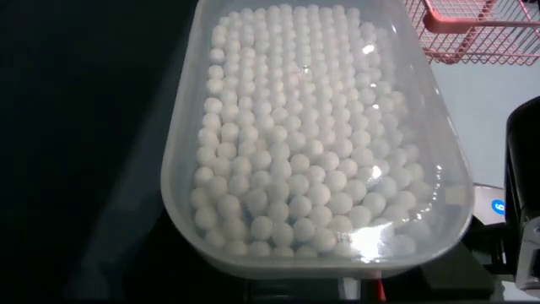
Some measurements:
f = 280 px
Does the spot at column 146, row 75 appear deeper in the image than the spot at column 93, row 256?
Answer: Yes
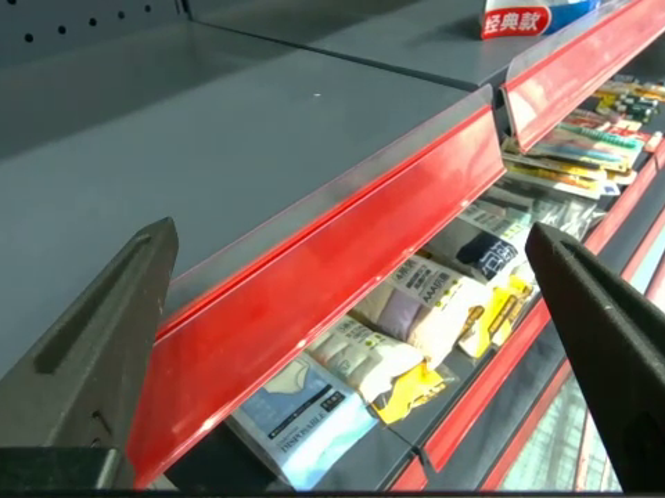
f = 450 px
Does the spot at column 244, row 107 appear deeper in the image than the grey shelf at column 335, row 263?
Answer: Yes
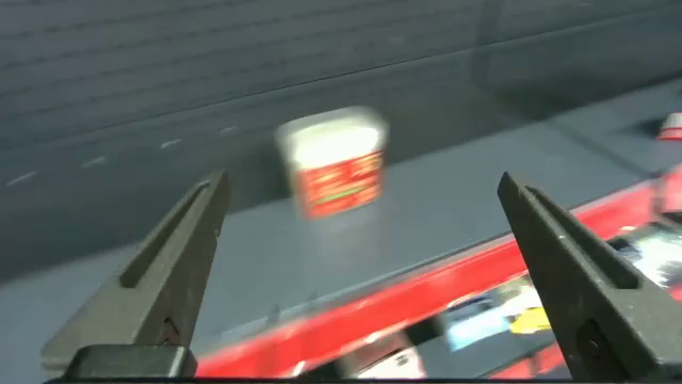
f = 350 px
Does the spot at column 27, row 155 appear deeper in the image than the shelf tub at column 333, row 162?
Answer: Yes
